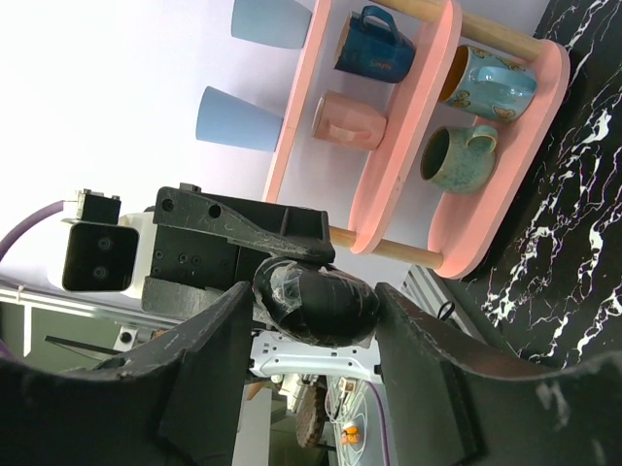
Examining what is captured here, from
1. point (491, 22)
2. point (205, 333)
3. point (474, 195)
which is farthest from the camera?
point (474, 195)

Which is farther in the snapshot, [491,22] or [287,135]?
[491,22]

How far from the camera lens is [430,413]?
0.075 meters

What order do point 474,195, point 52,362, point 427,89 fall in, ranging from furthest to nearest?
point 52,362
point 474,195
point 427,89

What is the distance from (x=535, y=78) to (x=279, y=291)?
533mm

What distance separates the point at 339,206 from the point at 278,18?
1.192 feet

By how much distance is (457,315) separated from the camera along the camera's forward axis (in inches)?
25.24

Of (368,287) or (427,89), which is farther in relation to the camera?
(427,89)

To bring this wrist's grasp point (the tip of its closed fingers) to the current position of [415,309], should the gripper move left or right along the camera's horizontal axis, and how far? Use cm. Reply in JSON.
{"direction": "right", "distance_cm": 3.0}

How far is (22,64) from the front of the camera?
62.0 cm

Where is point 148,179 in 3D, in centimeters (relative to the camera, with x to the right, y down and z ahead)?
(-31.6, -11.0, 71.9)

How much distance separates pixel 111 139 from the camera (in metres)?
0.683

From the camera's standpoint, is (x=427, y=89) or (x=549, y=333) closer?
(x=549, y=333)

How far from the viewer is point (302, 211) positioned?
0.229 m

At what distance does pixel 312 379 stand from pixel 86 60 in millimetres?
1248

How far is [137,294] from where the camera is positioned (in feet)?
0.756

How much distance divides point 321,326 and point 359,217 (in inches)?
21.34

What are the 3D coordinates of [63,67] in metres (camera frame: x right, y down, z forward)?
(-0.417, -0.282, 0.625)

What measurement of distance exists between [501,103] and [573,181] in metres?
0.149

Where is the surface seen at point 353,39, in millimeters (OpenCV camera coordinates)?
(55, -283, 540)

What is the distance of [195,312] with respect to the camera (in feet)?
0.685

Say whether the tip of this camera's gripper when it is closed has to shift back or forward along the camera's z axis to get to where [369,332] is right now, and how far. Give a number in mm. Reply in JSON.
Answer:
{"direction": "back", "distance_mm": 22}

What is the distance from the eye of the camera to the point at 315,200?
76.9 cm

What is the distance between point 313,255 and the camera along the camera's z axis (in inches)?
6.19

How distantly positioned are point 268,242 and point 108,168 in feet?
2.153

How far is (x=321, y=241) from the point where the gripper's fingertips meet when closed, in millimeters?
53

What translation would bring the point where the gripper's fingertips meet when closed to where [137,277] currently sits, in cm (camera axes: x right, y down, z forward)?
(-10.6, 0.5, 8.2)
